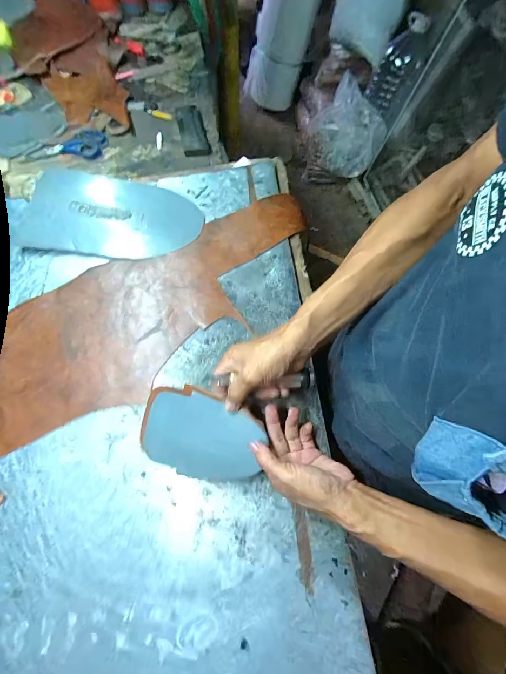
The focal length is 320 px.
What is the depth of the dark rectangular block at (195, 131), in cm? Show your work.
Edge pixels: (184, 106), (199, 156)
True span across the line of sight ≈ 11.0 cm
Apparent span = √((199 - 184)² + (156 - 106)²) = 52 px
Depth = focal length · true span / apparent span = 320 · 11.0 / 52 = 67.7 cm
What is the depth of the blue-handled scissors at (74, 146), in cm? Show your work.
Edge pixels: (30, 153), (102, 155)
True span across the line of sight ≈ 15.0 cm
Apparent span = √((102 - 30)² + (155 - 153)²) = 72 px
Depth = focal length · true span / apparent span = 320 · 15.0 / 72 = 66.7 cm
